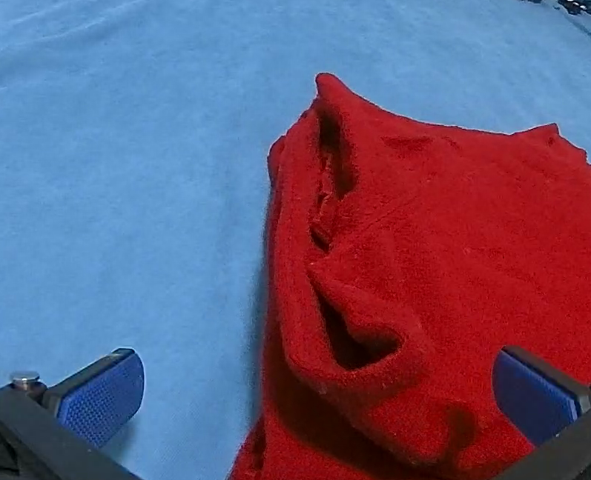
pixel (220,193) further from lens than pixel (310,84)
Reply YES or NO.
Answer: NO
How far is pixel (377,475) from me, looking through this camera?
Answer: around 15.3 cm
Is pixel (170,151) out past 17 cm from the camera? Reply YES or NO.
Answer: YES
